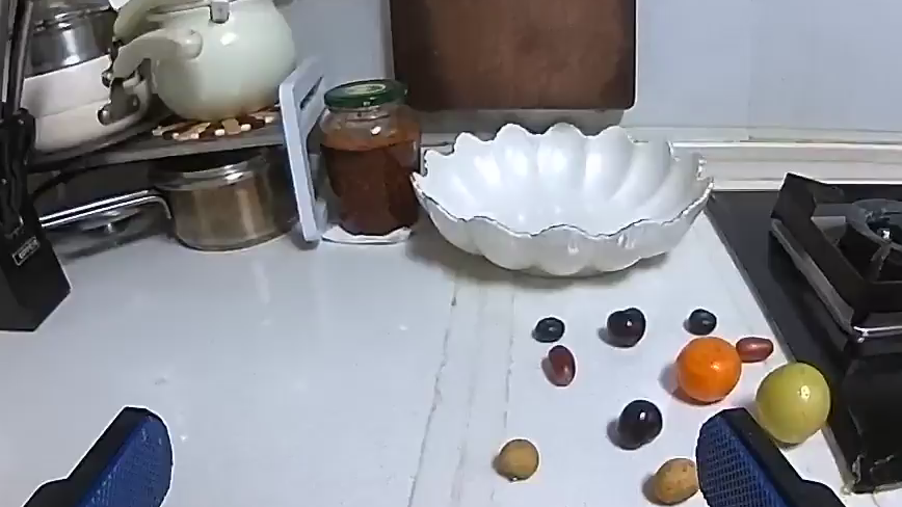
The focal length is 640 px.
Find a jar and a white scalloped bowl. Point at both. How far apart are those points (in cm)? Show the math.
Jar: at (368, 131), depth ~ 60.5 cm
White scalloped bowl: at (558, 202), depth ~ 67.7 cm
Offset in the image plane ~ 20.7 cm
Depth offset = 67.7 - 60.5 = 7.2 cm
Total distance = sqrt(offset in the image plane**2 + depth offset**2) = sqrt(20.7**2 + 7.2**2) = 21.9 cm
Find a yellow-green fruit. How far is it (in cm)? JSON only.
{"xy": [795, 398], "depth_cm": 32.0}
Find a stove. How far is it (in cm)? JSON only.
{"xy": [899, 412], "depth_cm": 32.8}
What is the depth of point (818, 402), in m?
0.32
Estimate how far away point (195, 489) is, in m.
0.35
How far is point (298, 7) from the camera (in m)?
0.71
